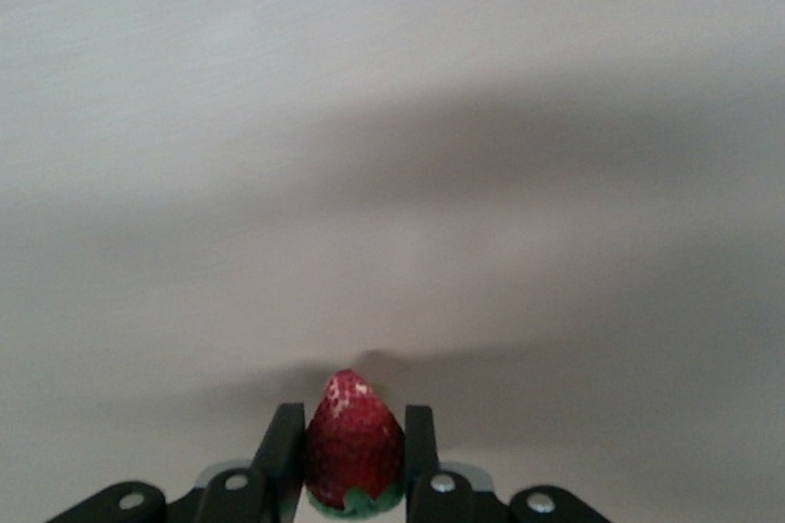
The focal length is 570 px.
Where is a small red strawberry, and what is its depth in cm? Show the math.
Pixel: (353, 435)
Edge pixels: (352, 516), (358, 374)
Apparent size = √((358 − 352)² + (516 − 374)²) = 142 px
Real size ≈ 3.5 cm
Distance = focal length × real size ÷ apparent size = 570 × 3.5 ÷ 142 = 14.0 cm
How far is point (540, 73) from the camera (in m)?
0.153
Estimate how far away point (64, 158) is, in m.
0.167
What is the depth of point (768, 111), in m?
0.152
